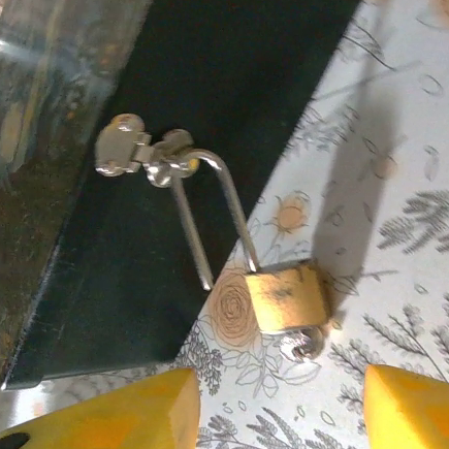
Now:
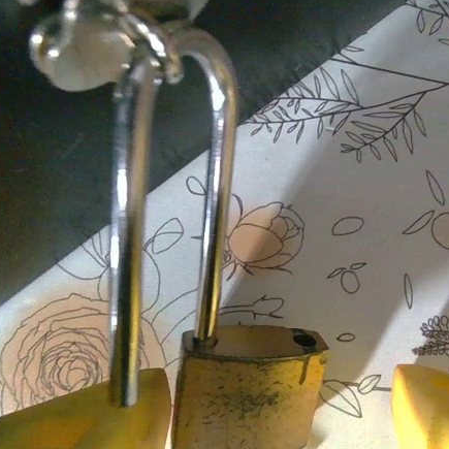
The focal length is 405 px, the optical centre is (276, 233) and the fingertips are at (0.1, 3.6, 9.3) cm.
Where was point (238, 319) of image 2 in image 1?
[288, 258]
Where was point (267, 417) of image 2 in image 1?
[290, 302]
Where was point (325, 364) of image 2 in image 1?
[314, 269]
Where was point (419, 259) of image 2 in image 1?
[370, 191]
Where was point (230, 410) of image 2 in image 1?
[271, 300]
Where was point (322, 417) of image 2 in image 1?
[341, 301]
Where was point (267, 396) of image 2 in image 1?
[285, 290]
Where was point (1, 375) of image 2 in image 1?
[210, 313]
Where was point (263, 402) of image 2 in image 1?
[284, 293]
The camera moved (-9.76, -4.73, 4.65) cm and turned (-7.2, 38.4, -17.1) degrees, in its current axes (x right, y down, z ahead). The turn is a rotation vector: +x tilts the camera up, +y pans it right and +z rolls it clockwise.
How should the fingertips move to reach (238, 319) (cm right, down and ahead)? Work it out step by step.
Match in image 1: (288, 258)
Lens distortion: small
Without the rotation = (288, 258) rotated by (7.2, -38.4, 17.1) degrees = (-23, 160)
Parallax in x = -23 - 238 = -261 px
Pixels from centre = -23 - 276 = -299 px
Depth = (focal length × move right - pixels from centre × move ahead) / parallax = (405 × (-9.76) - (-299) × 4.65) / (-261) = (-3952.8 - (-1390.35)) / (-261) = -2562.45 / (-261) = 9.8 cm
Right of the camera = (x - centre x) × depth / focal length = (238 - 276) × 9.8 / 405 = -0.9 cm
Down from the camera = (y - centre y) × depth / focal length = (319 - 233) × 9.8 / 405 = 2.1 cm
From the fingertips = (right, down, depth) - fingertips = (-0.9, 2.1, 9.8) - (0.1, 3.6, 9.3) = (-1.0, -1.5, 0.5) cm
Is that point where the fingertips would close? maybe
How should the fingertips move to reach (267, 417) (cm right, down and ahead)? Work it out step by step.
Match in image 1: (290, 302)
Lens distortion: small
Without the rotation = (290, 302) rotated by (7.2, -38.4, 17.1) degrees = (-36, 213)
Parallax in x = -36 - 267 = -303 px
Pixels from centre = -36 - 276 = -312 px
Depth = (focal length × move right - pixels from centre × move ahead) / parallax = (405 × (-9.76) - (-312) × 4.65) / (-303) = (-3952.8 - (-1450.8)) / (-303) = -2502 / (-303) = 8.3 cm
Right of the camera = (x - centre x) × depth / focal length = (267 - 276) × 8.3 / 405 = -0.2 cm
Down from the camera = (y - centre y) × depth / focal length = (417 - 233) × 8.3 / 405 = 3.8 cm
From the fingertips = (right, down, depth) - fingertips = (-0.2, 3.8, 8.3) - (0.1, 3.6, 9.3) = (-0.3, 0.2, -1.0) cm
Is that point where the fingertips would close? yes
